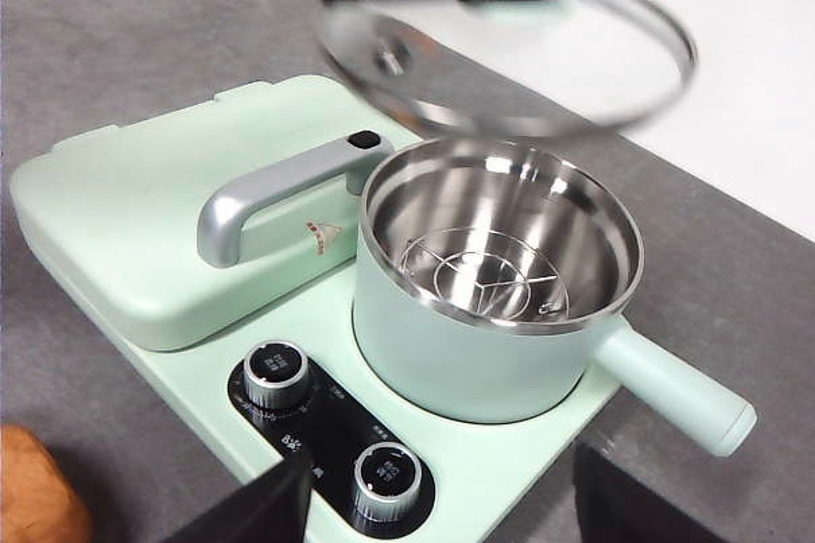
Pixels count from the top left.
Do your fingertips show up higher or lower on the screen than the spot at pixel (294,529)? Higher
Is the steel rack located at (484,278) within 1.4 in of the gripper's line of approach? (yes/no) No
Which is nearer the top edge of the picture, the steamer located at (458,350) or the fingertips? The steamer located at (458,350)
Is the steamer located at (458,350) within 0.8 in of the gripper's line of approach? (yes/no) No
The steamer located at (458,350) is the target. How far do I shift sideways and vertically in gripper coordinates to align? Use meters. Right 0.008 m; down 0.050 m
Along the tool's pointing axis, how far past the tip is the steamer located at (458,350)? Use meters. 0.169 m
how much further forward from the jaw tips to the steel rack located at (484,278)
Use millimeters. 266 mm
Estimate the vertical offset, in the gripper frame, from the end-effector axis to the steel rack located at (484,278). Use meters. Down 0.042 m
